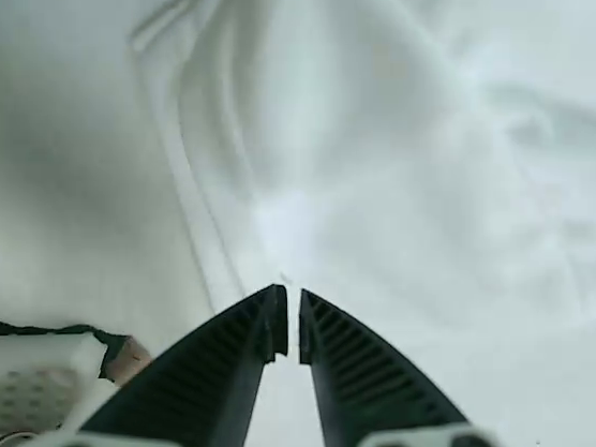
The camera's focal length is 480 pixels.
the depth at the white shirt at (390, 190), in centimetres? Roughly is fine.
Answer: about 14 centimetres
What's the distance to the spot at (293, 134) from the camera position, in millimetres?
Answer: about 141 millimetres
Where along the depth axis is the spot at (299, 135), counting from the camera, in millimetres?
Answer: about 141 millimetres
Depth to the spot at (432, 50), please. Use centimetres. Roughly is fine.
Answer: about 13 centimetres
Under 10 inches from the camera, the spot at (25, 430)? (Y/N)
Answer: Y
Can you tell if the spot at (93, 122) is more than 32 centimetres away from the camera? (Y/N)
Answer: N
